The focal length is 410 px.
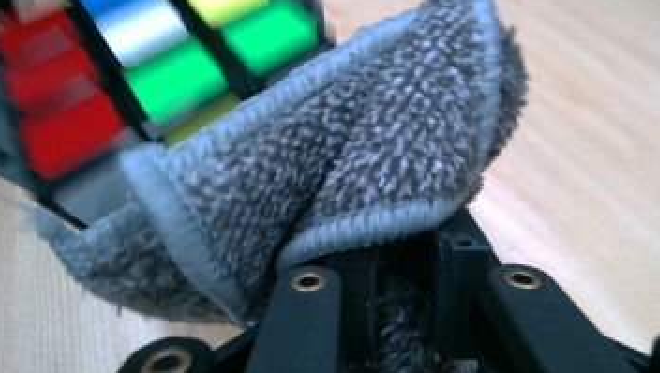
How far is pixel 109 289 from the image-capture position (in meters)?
0.097

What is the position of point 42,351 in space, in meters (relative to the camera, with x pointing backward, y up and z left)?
(-0.166, -0.065, 0.112)

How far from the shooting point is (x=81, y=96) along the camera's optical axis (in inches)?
3.66

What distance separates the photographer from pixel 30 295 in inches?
7.12

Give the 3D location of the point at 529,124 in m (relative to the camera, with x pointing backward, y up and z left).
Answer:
(-0.253, 0.040, -0.128)

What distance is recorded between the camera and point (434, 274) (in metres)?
0.079

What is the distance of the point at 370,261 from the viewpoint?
76 mm

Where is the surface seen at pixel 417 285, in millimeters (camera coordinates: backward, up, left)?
(-84, -21, -18)

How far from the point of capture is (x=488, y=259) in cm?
7.2

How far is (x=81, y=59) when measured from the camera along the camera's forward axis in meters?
0.093

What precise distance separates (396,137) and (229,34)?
4.7cm

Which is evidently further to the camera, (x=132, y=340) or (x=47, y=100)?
(x=132, y=340)

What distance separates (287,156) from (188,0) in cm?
4.7

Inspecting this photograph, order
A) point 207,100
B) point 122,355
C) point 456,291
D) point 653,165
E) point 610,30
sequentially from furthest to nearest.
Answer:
point 610,30, point 653,165, point 122,355, point 207,100, point 456,291

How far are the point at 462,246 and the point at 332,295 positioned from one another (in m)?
0.025

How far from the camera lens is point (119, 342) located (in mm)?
169

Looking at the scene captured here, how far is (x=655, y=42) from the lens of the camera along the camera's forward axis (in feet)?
1.047

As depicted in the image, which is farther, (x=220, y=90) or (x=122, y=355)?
(x=122, y=355)

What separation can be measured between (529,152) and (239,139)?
20.1 cm

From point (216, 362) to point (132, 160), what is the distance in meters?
0.049

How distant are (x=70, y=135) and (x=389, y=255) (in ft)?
0.241

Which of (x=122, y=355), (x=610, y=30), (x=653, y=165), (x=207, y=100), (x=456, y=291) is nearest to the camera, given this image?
(x=456, y=291)

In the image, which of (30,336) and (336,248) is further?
(30,336)
